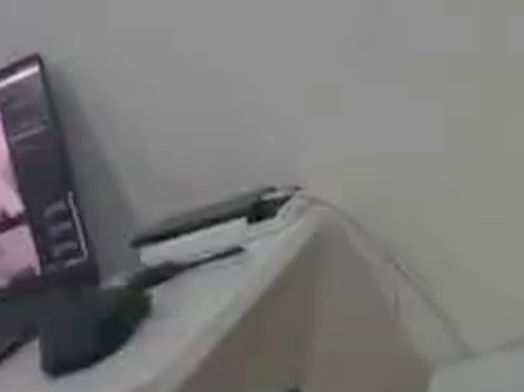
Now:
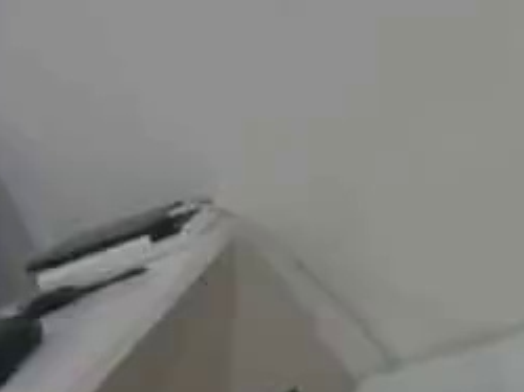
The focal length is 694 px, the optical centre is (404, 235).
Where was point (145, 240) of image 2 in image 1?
[242, 221]
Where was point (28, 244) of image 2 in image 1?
[133, 220]
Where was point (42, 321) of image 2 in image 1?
[151, 292]
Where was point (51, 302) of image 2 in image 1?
[155, 276]
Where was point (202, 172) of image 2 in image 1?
[296, 160]
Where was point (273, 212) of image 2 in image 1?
[361, 201]
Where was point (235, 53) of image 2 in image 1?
[334, 48]
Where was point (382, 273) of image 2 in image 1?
[462, 265]
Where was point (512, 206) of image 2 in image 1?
out of view
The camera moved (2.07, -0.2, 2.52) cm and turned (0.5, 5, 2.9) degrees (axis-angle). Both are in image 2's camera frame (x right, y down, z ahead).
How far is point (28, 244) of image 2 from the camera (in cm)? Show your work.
Match in image 1: (133, 220)
Lens distortion: small
With the camera's turn undone = (133, 220) rotated by (-0.5, -5, -2.9) degrees = (60, 241)
Disparity in x = 60 − 28 = 32 px
Pixels from centre = 60 − 404 = -344 px
Depth = (focal length × move right − pixels from centre × move ahead) / disparity = (694 × 2.07 − (-344) × 2.52) / 32 = (1436.58 − (-866.88)) / 32 = 2303.46 / 32 = 72.0 cm
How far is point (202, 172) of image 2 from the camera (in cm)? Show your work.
Match in image 1: (296, 160)
Lens distortion: small
With the camera's turn undone = (296, 160) rotated by (-0.5, -5, -2.9) degrees = (230, 172)
Disparity in x = 230 − 202 = 28 px
Pixels from centre = 230 − 404 = -174 px
Depth = (focal length × move right − pixels from centre × move ahead) / disparity = (694 × 2.07 − (-174) × 2.52) / 28 = (1436.58 − (-438.48)) / 28 = 1875.06 / 28 = 67.0 cm
